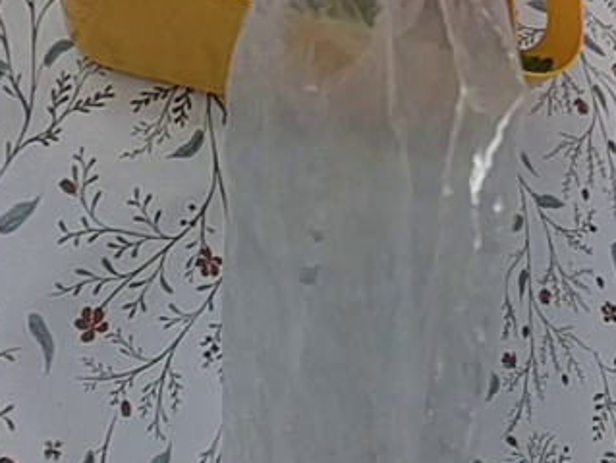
Check whether the distance from the camera to the point at (93, 321) exceeds 800 millimeters. (yes/no)

no

Check whether the distance from the camera to the point at (221, 355) exceeds 500 millimeters. (yes/no)

no

Check whether the distance from the camera to the point at (586, 191) exceeds 300 millimeters. (yes/no)

yes

